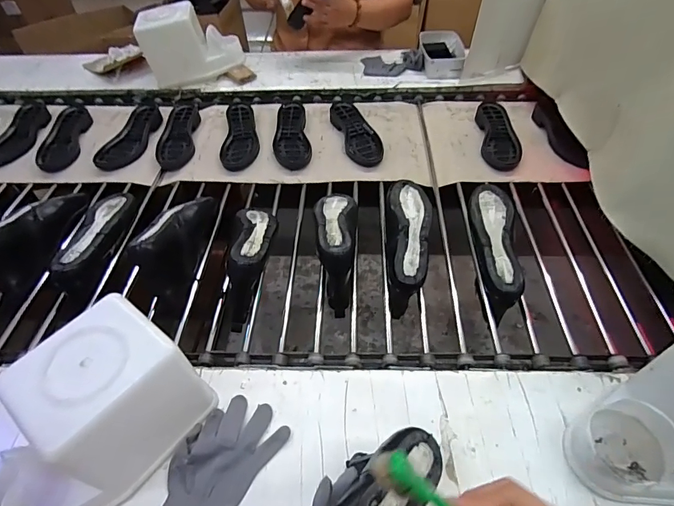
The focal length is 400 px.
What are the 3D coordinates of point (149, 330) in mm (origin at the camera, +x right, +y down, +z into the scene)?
(-206, 86, 442)

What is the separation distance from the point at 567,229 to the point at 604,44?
0.372 m

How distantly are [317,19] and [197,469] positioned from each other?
113.2cm

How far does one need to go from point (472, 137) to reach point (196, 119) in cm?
72.0

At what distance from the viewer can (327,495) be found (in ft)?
1.111

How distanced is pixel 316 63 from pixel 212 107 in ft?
1.172

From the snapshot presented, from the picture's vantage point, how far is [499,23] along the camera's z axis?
1.076 meters

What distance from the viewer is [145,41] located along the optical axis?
1.076 m

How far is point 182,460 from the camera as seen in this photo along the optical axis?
0.486m

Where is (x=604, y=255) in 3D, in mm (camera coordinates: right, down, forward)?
(529, 5, 795)

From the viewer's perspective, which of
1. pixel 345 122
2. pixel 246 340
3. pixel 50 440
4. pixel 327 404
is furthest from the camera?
pixel 345 122

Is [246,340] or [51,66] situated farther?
[51,66]

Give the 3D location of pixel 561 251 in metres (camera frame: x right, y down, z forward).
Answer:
(0.432, -0.003, 0.772)

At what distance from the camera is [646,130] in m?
0.700

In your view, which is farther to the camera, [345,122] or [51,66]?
[51,66]

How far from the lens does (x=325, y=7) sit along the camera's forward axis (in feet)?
3.652

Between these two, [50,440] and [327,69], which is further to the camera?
[327,69]

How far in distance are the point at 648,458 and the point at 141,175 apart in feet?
3.419

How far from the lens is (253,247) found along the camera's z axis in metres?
0.675

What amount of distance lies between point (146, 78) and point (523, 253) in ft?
3.892

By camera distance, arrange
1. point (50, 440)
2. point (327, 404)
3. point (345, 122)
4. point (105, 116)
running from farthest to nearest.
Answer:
point (105, 116), point (345, 122), point (327, 404), point (50, 440)

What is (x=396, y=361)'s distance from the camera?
625mm

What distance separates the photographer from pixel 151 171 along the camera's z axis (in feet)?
3.152
